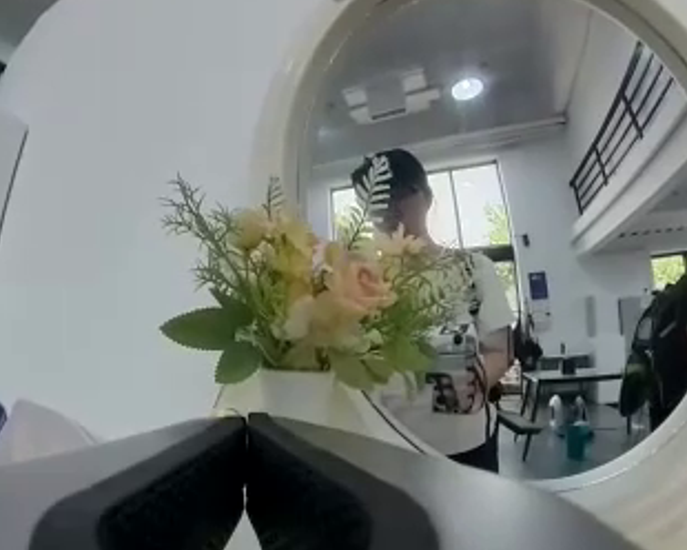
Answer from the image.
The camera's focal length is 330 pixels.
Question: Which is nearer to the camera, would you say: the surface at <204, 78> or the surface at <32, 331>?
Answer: surface at <204, 78>

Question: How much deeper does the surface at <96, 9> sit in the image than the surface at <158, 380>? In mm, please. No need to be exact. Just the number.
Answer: 460

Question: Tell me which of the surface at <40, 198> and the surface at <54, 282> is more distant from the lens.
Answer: surface at <40, 198>

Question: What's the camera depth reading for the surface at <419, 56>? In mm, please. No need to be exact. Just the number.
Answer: 375

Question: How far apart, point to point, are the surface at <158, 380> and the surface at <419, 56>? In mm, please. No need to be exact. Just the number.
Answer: 558

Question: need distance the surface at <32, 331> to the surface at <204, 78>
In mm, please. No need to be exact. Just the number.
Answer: 733

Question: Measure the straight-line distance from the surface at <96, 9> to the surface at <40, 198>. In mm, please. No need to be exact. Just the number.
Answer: 916

